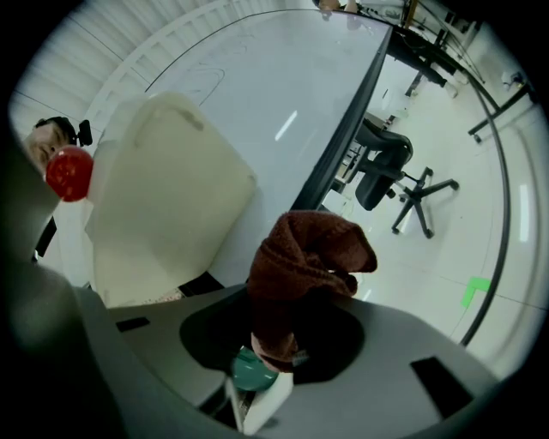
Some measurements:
Is the office chair at (386,163) out past 40 in from the camera? Answer yes or no. No.
How far are pixel (383,177) and the office chair at (386,163) from each other? Use inches. Roughly 4.2 in.
From this vantage point, how far off is pixel (383,177)? Use inches. Roughly 25.3 in.
From this vantage point, how far off is pixel (379,180)? Use inches. Roughly 26.4 in.
